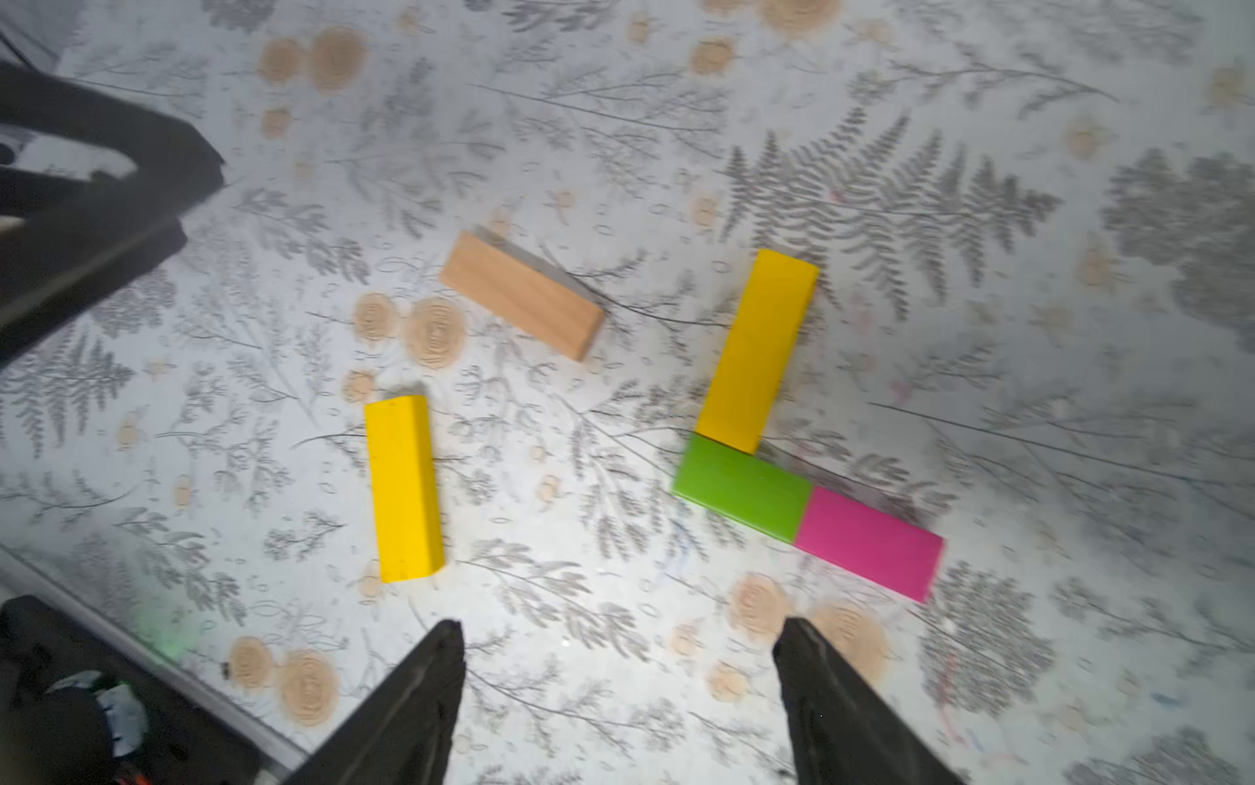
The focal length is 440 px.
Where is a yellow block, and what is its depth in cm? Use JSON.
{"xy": [757, 350], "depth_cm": 21.2}
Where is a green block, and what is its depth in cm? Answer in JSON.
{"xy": [744, 496], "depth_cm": 20.9}
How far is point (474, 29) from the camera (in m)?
0.263
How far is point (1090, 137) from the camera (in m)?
0.209
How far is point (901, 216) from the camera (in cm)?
22.0
